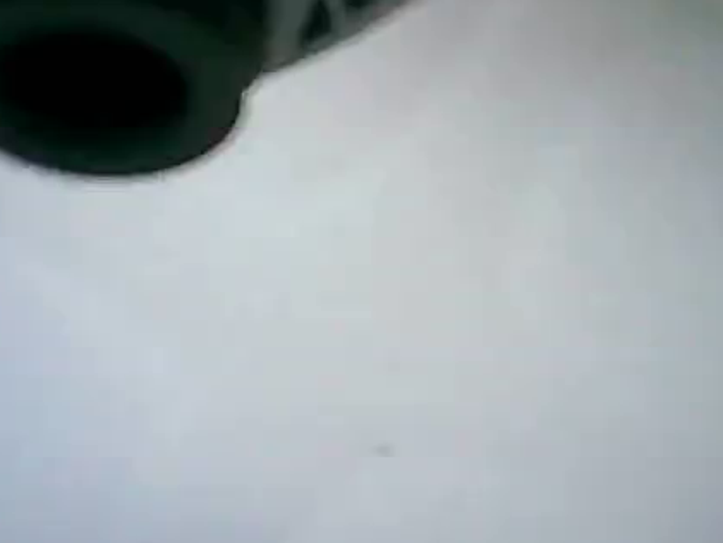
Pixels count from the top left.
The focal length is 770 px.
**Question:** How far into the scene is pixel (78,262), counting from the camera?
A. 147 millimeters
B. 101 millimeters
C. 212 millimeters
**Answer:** C.

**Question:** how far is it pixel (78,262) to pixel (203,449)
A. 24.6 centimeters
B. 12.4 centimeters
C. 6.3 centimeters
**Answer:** C.

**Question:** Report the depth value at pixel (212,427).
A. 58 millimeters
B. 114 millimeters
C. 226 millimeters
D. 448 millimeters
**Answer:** C.

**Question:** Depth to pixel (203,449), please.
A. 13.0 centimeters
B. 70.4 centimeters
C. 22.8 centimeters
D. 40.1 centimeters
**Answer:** C.

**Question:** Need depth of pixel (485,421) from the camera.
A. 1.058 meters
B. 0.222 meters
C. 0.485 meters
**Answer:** B.

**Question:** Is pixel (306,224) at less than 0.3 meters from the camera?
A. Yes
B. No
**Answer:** A.

